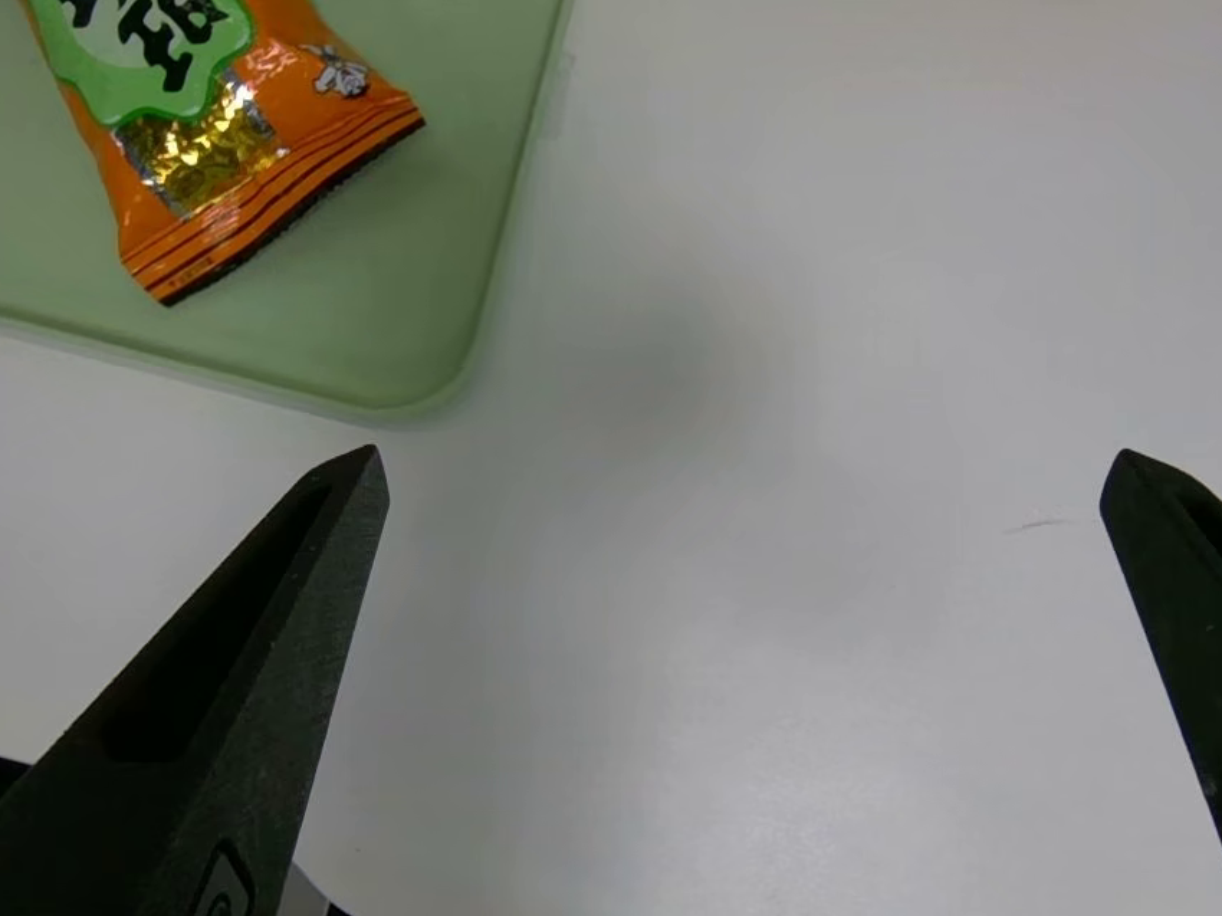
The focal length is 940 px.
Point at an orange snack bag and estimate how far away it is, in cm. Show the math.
Position in the image: (235, 111)
Edges: (93, 153), (355, 54)
Size in the image = √((355 - 93)² + (153 - 54)²) = 280 px
Real size ≈ 8.7 cm
Distance from the camera = focal length × real size / size in the image = 940 × 8.7 / 280 = 29.2 cm
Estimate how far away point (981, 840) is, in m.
0.32
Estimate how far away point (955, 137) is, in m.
0.33
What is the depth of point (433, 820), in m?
0.32
